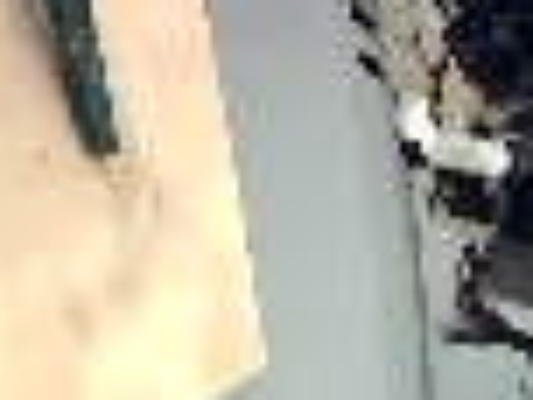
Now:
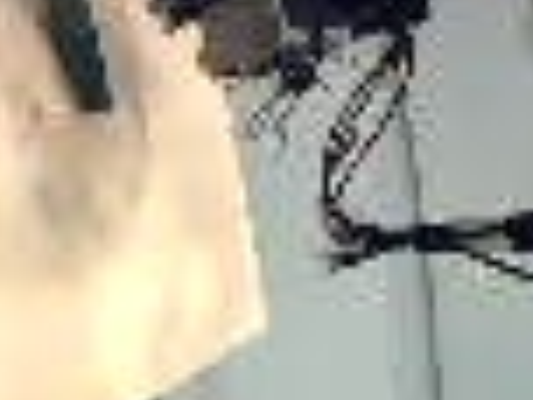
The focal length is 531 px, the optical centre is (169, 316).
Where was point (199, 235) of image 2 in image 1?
[200, 280]
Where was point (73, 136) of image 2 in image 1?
[78, 180]
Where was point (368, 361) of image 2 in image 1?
[364, 399]
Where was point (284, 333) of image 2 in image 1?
[280, 369]
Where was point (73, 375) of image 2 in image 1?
out of view
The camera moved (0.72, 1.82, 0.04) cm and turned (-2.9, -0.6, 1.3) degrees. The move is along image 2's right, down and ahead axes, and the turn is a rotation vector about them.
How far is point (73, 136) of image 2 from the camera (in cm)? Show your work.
Match in image 1: (78, 180)
Lens distortion: too large to triangulate
Depth by eye ≈ 47.1 cm
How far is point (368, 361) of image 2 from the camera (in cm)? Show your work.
Match in image 1: (364, 399)
Lens distortion: too large to triangulate
Depth by eye ≈ 115.5 cm
